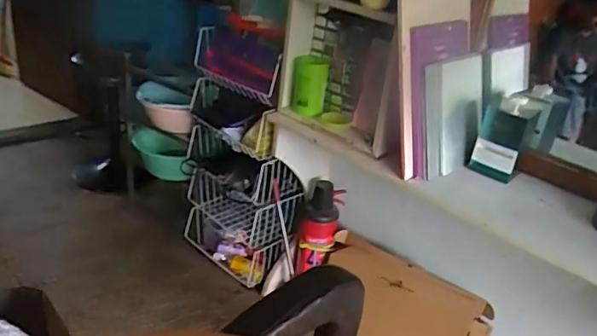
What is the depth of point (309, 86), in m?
1.51
